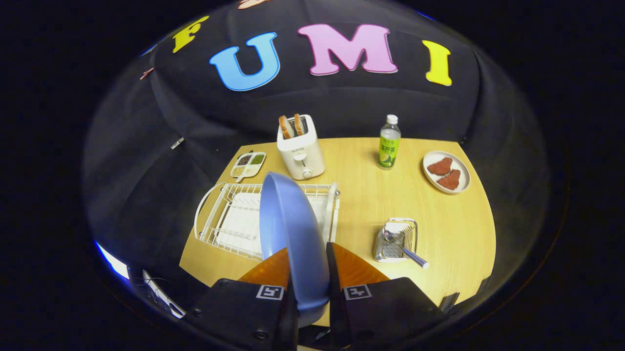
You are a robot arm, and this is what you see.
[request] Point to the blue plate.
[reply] (x=288, y=229)
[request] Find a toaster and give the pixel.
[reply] (x=300, y=151)
